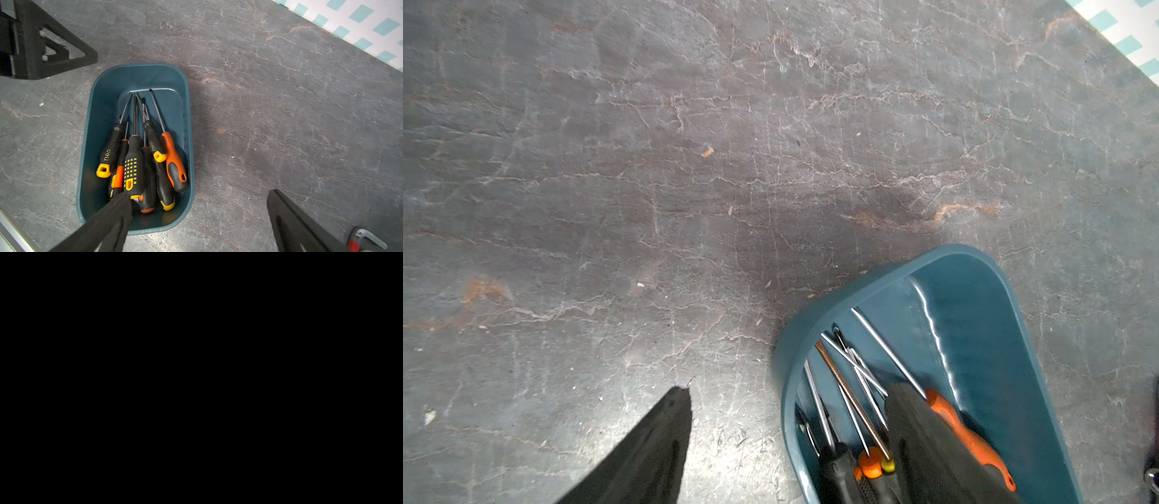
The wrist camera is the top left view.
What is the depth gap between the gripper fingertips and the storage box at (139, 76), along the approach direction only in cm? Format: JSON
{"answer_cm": 23.1}
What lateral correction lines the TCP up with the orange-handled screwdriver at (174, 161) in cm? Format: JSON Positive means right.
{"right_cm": -4.8}
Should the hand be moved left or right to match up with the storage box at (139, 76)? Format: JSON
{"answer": "left"}
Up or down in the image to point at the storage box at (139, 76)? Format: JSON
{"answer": "up"}
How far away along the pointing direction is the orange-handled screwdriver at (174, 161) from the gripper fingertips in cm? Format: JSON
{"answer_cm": 13.0}
